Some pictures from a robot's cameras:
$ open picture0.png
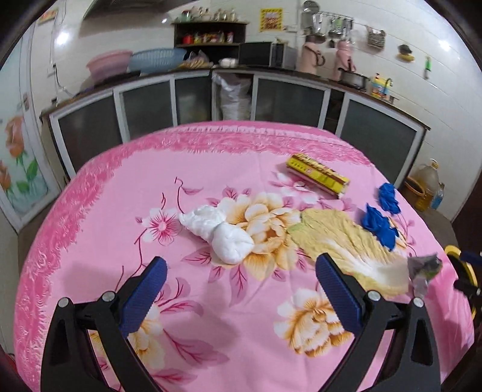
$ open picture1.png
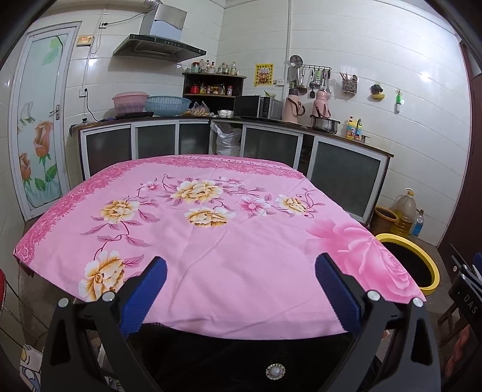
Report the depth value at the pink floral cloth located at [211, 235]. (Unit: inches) I'd estimate 12 inches.
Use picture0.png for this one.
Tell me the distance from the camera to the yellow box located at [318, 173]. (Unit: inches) It's 12 inches away.
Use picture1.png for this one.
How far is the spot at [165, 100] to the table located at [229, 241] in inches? Just about 68 inches.
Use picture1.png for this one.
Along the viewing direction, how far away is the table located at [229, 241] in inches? Maybe 12 inches.
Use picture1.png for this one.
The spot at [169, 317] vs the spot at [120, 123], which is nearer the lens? The spot at [169, 317] is closer to the camera.
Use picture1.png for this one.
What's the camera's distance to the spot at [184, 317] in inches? Approximately 7 inches.
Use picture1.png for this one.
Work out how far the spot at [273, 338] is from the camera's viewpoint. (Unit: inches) 6 inches or so.
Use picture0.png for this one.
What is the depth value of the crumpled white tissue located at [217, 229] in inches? About 8 inches.
